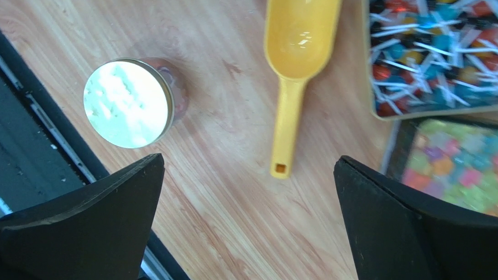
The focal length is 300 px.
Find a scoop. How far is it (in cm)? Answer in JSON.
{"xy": [299, 31], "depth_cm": 28.0}
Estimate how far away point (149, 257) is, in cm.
40.6
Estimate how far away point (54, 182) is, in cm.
37.6
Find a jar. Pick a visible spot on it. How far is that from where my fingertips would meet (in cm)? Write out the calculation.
Where the fingertips would meet: pixel (246, 159), depth ~ 14.9 cm
Jar: pixel (128, 103), depth ~ 26.0 cm
Forward = object depth - fingertip depth = 26.0 - 14.9 = 11.1 cm
Right of the fingertips ~ -10.5 cm
Down from the fingertips ~ -3.7 cm
Straight-line distance = sqrt(forward**2 + right**2 + down**2) = sqrt(11.1**2 + (-10.5)**2 + (-3.7)**2) = 15.7 cm
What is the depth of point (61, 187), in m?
0.377
